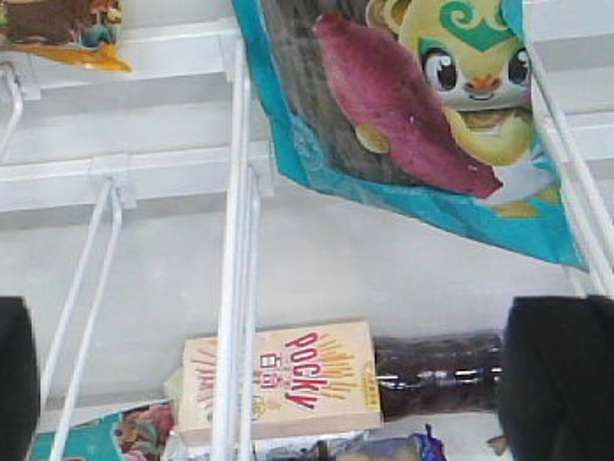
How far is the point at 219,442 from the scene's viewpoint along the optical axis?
0.290 meters

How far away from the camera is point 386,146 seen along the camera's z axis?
0.448 m

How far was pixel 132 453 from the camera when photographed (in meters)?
0.684

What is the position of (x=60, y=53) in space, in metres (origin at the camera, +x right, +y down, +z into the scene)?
(-0.142, -0.101, 0.488)

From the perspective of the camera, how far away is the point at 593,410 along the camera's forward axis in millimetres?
91

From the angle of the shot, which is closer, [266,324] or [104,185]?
[104,185]

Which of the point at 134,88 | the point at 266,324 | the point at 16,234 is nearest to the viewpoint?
the point at 134,88

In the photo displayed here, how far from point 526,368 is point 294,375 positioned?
1.939 feet

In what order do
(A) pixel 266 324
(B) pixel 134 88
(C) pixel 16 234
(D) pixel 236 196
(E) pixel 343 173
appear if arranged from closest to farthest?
(D) pixel 236 196 → (E) pixel 343 173 → (B) pixel 134 88 → (C) pixel 16 234 → (A) pixel 266 324

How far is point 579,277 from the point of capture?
44.1 centimetres

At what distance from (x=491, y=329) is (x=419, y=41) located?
39.7 cm

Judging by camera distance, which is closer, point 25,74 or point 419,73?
point 419,73

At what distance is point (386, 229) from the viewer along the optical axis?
0.664 metres

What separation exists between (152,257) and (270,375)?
12.9 centimetres

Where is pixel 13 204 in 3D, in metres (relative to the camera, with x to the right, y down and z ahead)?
(-0.203, -0.017, 0.594)

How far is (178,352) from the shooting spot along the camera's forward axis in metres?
0.746

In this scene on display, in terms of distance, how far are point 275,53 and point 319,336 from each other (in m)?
0.299

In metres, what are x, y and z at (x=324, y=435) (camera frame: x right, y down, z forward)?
(0.012, 0.153, 0.680)

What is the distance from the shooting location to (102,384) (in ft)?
2.521

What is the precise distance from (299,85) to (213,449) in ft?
0.763

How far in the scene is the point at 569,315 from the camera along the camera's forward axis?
0.105m

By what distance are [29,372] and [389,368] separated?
0.622m

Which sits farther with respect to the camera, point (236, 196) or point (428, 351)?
point (428, 351)
